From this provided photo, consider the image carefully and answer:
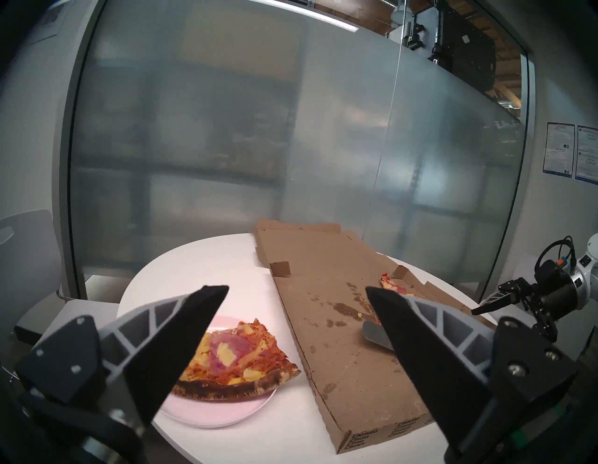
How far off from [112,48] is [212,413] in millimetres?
1200

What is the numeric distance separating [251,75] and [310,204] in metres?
0.593

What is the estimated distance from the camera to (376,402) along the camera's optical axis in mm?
267

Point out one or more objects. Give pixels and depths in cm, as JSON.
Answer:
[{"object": "pizza slice", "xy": [233, 359], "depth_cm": 28.1}]

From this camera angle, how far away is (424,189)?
47.18 inches

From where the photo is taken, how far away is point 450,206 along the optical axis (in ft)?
4.203

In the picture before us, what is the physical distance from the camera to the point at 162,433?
7.26 inches

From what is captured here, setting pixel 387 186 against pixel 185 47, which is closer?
pixel 185 47

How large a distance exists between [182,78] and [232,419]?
1.041m

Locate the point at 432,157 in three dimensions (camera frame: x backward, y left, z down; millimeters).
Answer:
(-1155, -730, -393)

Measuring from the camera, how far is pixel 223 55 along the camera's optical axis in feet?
2.606

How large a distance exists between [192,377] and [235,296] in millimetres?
219

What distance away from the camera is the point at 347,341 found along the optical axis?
38.1cm

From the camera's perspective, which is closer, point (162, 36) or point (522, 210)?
point (162, 36)

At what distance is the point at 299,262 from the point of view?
2.285 feet

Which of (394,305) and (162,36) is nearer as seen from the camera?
(394,305)

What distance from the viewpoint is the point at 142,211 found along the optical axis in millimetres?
885

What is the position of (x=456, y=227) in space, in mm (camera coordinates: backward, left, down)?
(-1339, -998, -24)
